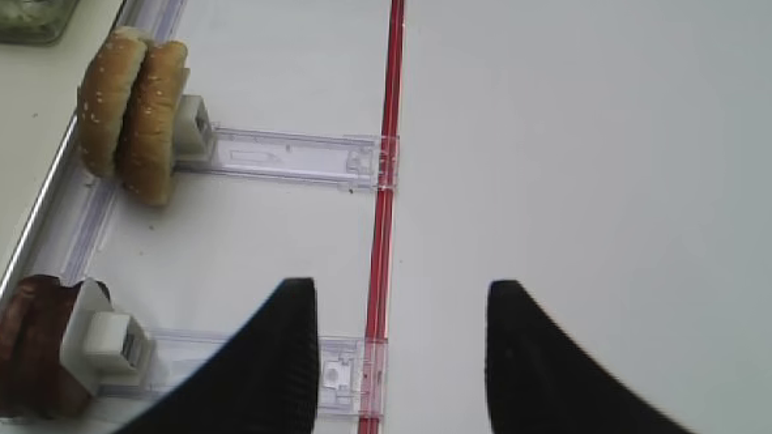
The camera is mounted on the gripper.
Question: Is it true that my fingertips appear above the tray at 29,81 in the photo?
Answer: no

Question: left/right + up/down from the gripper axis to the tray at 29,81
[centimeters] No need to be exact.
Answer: left: 24; down: 4

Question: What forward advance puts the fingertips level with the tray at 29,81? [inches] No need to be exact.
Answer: 12

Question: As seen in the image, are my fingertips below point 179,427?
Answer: no

